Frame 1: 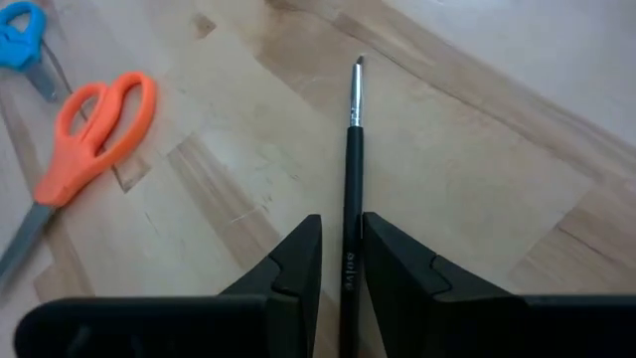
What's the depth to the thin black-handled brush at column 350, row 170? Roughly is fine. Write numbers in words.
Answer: twelve centimetres
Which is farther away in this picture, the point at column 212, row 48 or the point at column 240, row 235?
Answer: the point at column 212, row 48
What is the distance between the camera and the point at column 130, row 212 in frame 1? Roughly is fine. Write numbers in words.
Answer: fifteen centimetres
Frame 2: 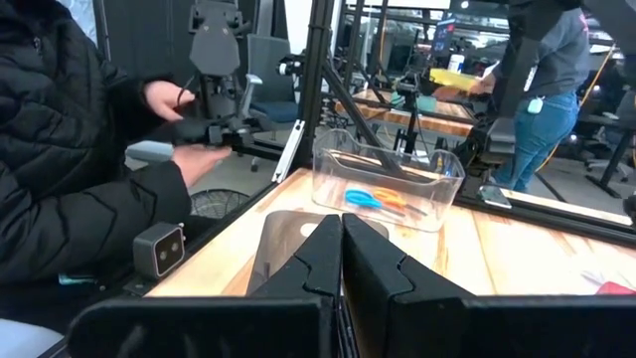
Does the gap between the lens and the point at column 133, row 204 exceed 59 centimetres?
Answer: no
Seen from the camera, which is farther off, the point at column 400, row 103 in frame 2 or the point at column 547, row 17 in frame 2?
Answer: the point at column 400, row 103 in frame 2
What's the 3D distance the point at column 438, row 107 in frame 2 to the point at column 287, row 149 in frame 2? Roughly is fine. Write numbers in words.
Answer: one hundred forty-four centimetres
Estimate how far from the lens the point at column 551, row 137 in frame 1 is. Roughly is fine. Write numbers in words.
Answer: eleven centimetres
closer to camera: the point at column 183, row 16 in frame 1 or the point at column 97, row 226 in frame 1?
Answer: the point at column 97, row 226 in frame 1
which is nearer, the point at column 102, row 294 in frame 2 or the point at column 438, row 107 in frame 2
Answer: the point at column 102, row 294 in frame 2
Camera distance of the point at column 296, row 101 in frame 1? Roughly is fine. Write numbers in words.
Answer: fourteen centimetres
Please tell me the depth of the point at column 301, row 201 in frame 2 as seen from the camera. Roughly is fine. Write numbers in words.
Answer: fifty-nine centimetres
